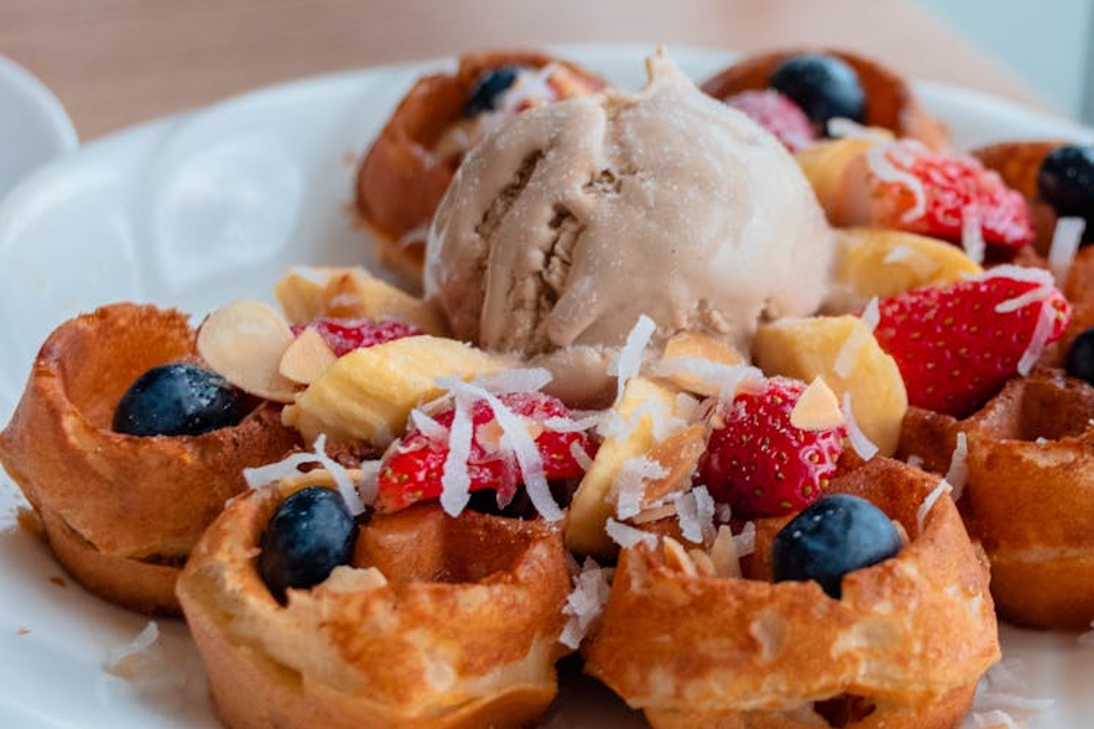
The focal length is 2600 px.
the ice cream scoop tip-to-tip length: 56 mm
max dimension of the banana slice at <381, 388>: 29 mm
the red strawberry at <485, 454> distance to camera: 341 mm
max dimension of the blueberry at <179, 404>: 18 mm
